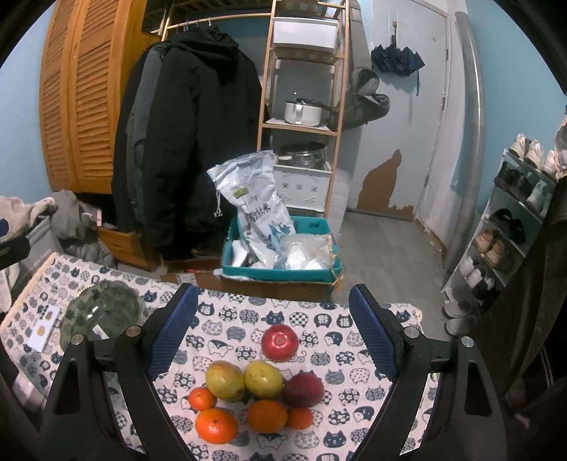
Q: Identify whichever of the bowl at pixel <99, 316> and the spot at <336, 252> lies farther from the camera. Reply in plain English.
A: the spot at <336, 252>
Q: Report the depth value at the spot at <246, 356>. Reply in plain English.
A: About 375 mm.
Q: Find the distance between the red apple at pixel <280, 341> and the dark red mango at pixel <303, 389>. Reply in plain English.
A: My estimate is 101 mm.
Q: Which has more distance from the camera: the red apple at pixel <280, 341> or the dark red mango at pixel <303, 389>? Reply in plain English.
A: The red apple is the farther one.
Q: Tell me if the spot at <135, 234> is beyond 1400 mm from the camera.
A: no
